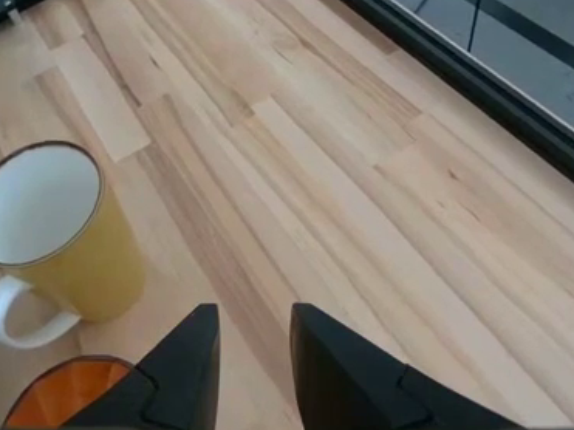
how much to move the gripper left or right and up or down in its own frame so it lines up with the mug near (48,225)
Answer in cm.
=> You'd move 11.8 centimeters left and 4.9 centimeters down.
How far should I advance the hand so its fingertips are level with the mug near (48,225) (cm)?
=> That'd be 20.6 centimeters.
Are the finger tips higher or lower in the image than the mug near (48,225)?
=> In the image, the finger tips appear lower than the mug near (48,225).
